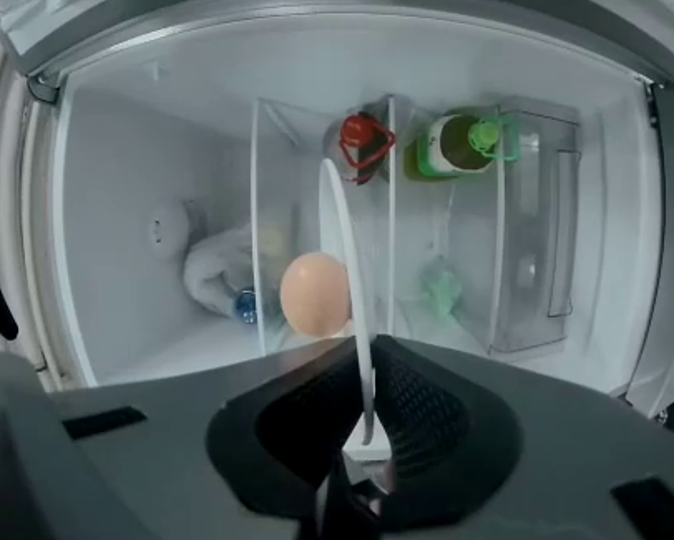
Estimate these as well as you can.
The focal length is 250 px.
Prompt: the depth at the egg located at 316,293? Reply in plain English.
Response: The depth of the egg located at 316,293 is 0.135 meters.

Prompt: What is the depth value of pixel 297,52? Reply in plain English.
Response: Pixel 297,52 lies at roughly 0.196 meters from the camera.

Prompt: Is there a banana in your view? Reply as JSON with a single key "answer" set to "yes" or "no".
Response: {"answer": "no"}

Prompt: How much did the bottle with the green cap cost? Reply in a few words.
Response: Can't tell from the photo

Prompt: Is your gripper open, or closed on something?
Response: Closed on something

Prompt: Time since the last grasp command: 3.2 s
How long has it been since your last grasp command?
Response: 3.2 s

